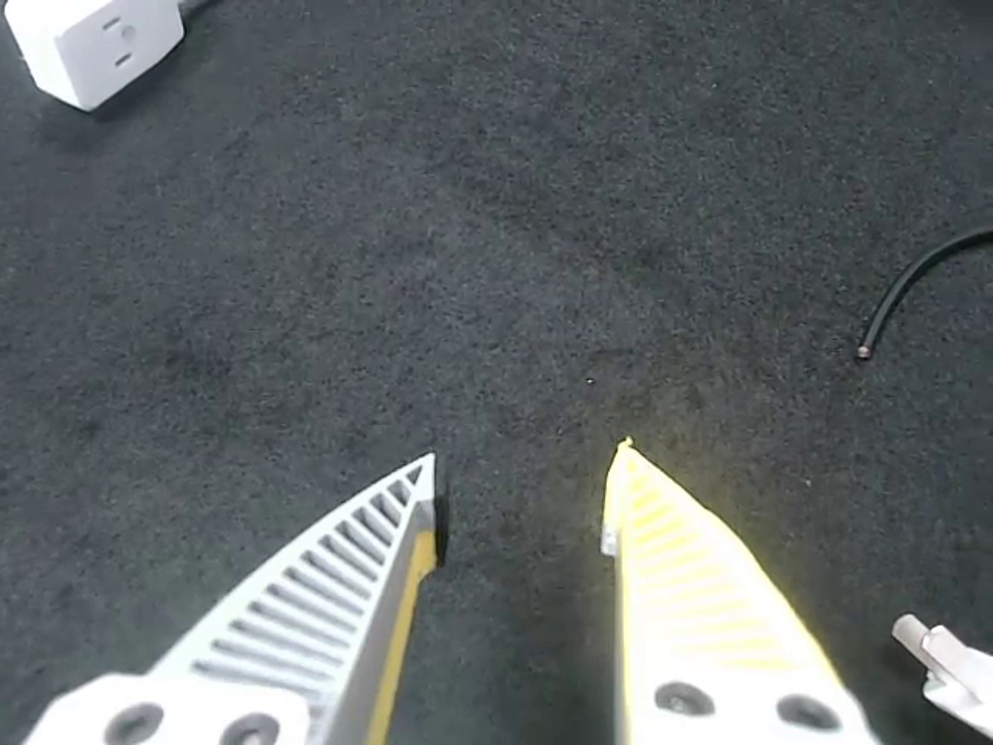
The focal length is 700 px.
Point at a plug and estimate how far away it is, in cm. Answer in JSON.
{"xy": [947, 660], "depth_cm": 14.4}
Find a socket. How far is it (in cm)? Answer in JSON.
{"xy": [93, 47], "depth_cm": 19.9}
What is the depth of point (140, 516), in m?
0.16
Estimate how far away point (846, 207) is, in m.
0.22
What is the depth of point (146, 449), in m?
0.17
